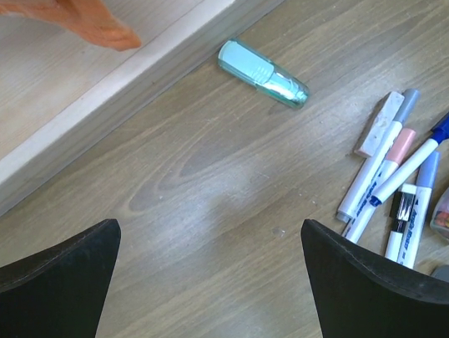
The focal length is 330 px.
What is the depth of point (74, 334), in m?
0.106
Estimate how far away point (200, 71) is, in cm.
29.7
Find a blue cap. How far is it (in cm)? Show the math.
Position in the image: (430, 166)
Endpoints: (424, 186), (432, 152)
Size in pixels = sqrt((432 - 424)^2 + (186 - 152)^2) = 35 px
Actual size ≈ 2.9 cm
Depth = focal length * actual size / size in pixels = 330 * 2.9 / 35 = 27.3 cm
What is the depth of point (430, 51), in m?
0.274
